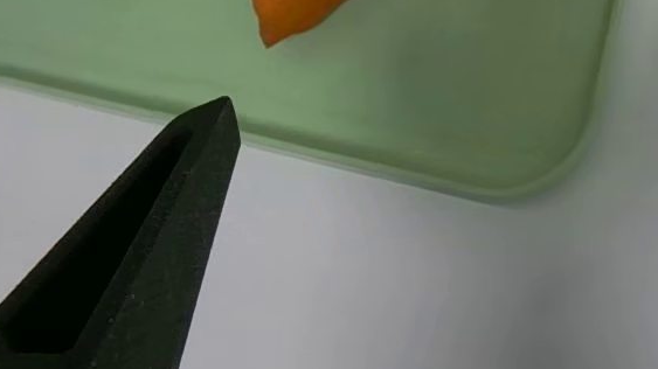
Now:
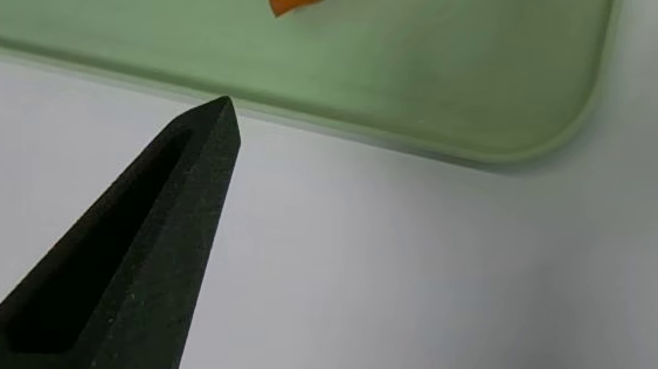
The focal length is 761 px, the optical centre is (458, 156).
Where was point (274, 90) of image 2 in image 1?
[266, 119]
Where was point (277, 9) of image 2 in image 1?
[268, 41]
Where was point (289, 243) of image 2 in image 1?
[284, 273]
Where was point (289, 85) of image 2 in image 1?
[281, 114]
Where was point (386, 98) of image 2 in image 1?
[380, 128]
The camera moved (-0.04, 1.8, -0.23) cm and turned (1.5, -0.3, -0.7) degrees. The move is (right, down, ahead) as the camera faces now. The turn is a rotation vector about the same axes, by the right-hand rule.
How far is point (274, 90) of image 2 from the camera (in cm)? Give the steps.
Same point in image 1: (266, 119)
Lens distortion: small
Corrected for the turn = (266, 119) rotated by (-1.5, 0.3, 0.7) degrees = (271, 137)
Parallax in y = 137 - 90 = 47 px
Pixels from centre = 137 - 156 = -19 px
Depth = (focal length · move down - pixels from centre · move ahead) / parallax = (761 · 1.8 - (-19) · (-0.23)) / 47 = (1369.8 - 4.37) / 47 = 1365.43 / 47 = 29.1 cm
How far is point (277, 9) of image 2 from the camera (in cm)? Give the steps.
Same point in image 1: (268, 41)
Lens distortion: small
Corrected for the turn = (268, 41) rotated by (-1.5, 0.3, 0.7) degrees = (274, 59)
Parallax in y = 59 - 9 = 50 px
Pixels from centre = 59 - 156 = -97 px
Depth = (focal length · move down - pixels from centre · move ahead) / parallax = (761 · 1.8 - (-97) · (-0.23)) / 50 = (1369.8 - 22.31) / 50 = 1347.49 / 50 = 26.9 cm
